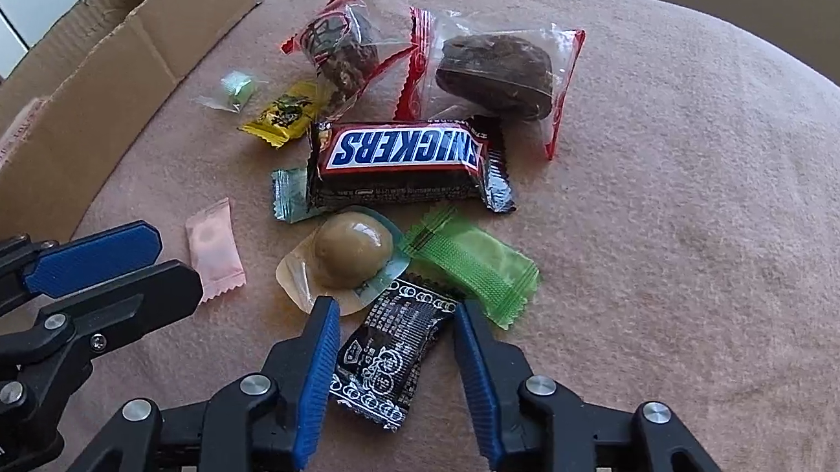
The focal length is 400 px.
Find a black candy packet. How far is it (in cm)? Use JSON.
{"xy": [380, 359], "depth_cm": 11.3}
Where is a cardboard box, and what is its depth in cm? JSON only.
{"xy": [60, 123], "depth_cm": 14.6}
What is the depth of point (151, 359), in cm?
12.9
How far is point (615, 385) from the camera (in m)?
0.102
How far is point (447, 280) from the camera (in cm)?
12.9
